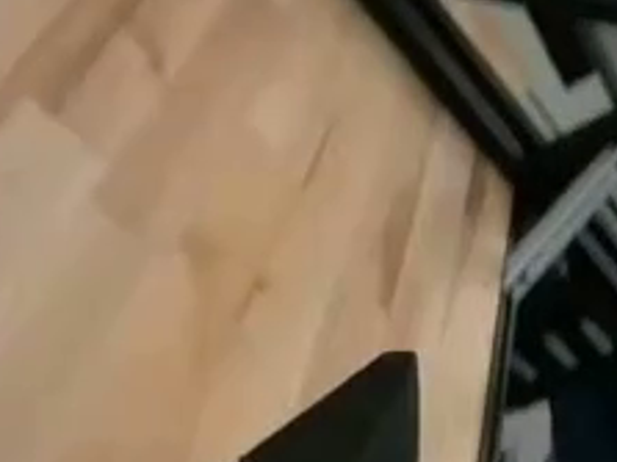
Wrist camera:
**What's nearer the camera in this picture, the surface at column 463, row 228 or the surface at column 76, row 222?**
surface at column 76, row 222

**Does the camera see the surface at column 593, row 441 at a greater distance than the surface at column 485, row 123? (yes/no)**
Yes

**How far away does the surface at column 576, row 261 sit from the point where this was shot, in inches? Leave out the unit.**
30.1

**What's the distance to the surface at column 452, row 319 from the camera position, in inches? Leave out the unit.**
23.2

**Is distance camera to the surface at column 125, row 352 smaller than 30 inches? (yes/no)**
Yes

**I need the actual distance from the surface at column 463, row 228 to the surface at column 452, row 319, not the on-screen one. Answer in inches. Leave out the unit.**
3.4

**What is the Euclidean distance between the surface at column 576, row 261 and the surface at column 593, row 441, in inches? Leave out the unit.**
28.4

